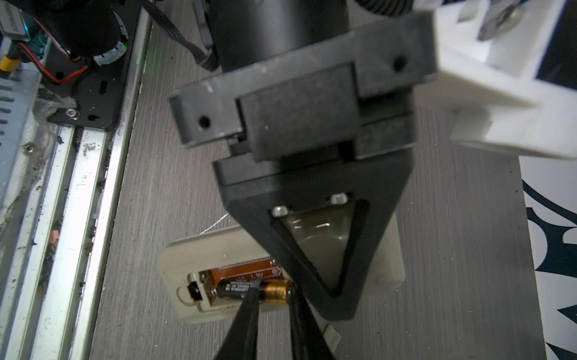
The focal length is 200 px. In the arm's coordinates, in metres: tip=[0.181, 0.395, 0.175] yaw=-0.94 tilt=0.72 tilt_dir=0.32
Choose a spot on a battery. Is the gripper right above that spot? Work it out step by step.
Battery: at (233, 288)
Going straight down, the gripper lands at: (269, 293)
Offset right in the picture: about -0.016 m
Offset up in the picture: about 0.000 m
Picture right, in the arm's axes = (cos(yaw), sin(yaw)) = (cos(-0.94), sin(-0.94)) = (0.590, -0.808)
Picture up, in the arm's axes = (-sin(yaw), cos(yaw)) = (0.808, 0.590)
Move = offset right * picture right + offset up * picture up = -0.016 * (0.590, -0.808) + 0.000 * (0.808, 0.590) = (-0.009, 0.013) m
Goal = tip + move = (0.181, 0.395) + (-0.009, 0.013) = (0.172, 0.408) m
Distance to move = sqrt((-0.009)^2 + 0.013^2) = 0.016 m
Lined up (within 0.02 m)? 0.016 < 0.02, so yes
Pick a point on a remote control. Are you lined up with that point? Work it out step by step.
Remote control: at (212, 249)
Going straight down, the gripper lands at: (269, 293)
Offset right in the picture: about -0.029 m
Offset up in the picture: about 0.020 m
Picture right, in the arm's axes = (cos(yaw), sin(yaw)) = (cos(-0.94), sin(-0.94)) = (0.590, -0.808)
Picture up, in the arm's axes = (-sin(yaw), cos(yaw)) = (0.808, 0.590)
Move = offset right * picture right + offset up * picture up = -0.029 * (0.590, -0.808) + 0.020 * (0.808, 0.590) = (-0.001, 0.035) m
Goal = tip + move = (0.181, 0.395) + (-0.001, 0.035) = (0.180, 0.430) m
Distance to move = sqrt((-0.001)^2 + 0.035^2) = 0.035 m
Lined up (within 0.02 m)? 0.035 >= 0.02, so no
